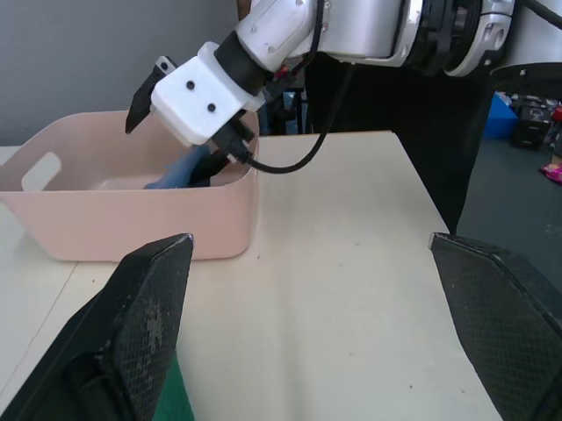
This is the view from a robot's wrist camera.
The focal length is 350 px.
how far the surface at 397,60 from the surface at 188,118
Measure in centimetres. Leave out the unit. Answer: 15.2
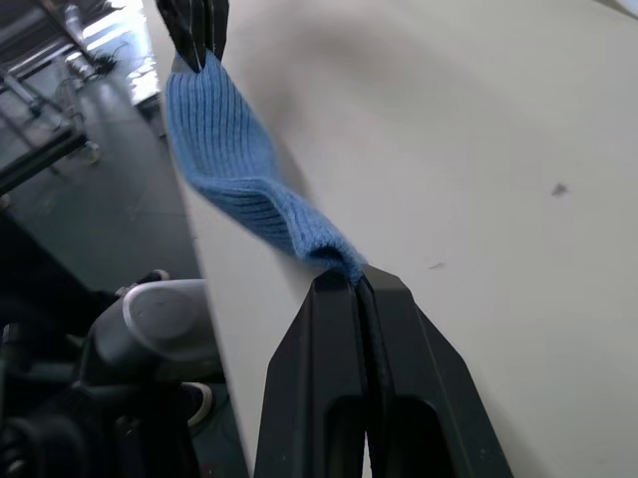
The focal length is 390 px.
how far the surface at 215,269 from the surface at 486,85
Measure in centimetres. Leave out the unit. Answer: 17.0
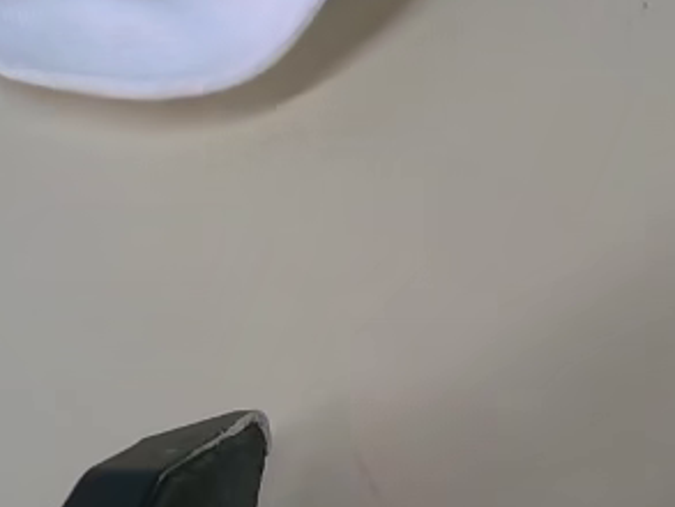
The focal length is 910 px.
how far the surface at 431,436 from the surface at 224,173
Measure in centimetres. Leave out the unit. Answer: 5.3
